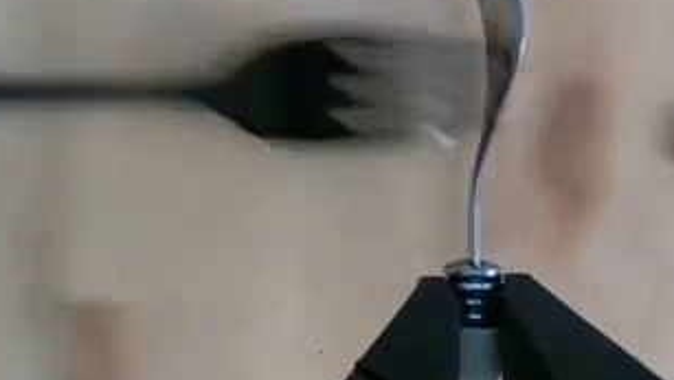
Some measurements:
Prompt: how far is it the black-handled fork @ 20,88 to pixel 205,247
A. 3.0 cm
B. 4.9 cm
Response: B

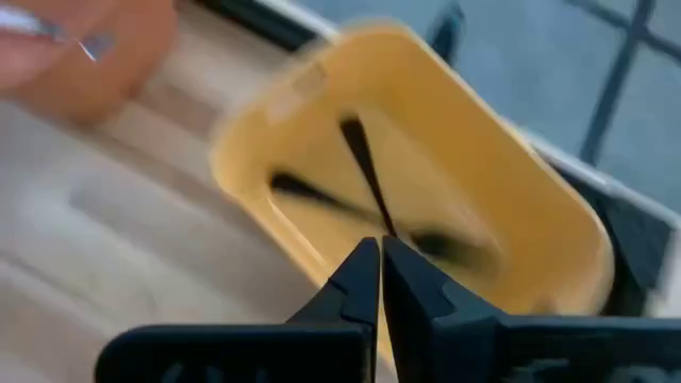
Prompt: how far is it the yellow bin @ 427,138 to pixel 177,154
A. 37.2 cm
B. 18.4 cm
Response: B

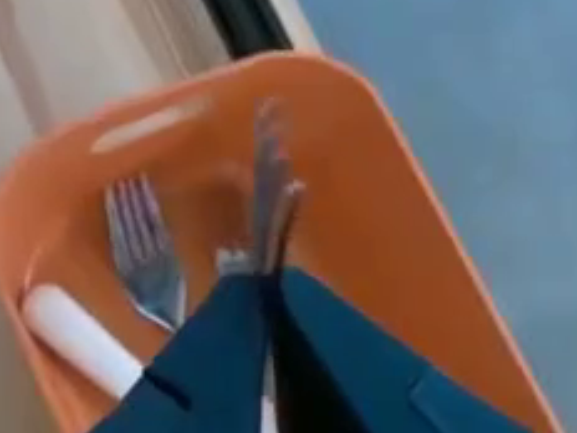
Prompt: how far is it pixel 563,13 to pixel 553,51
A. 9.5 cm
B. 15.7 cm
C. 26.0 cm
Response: A

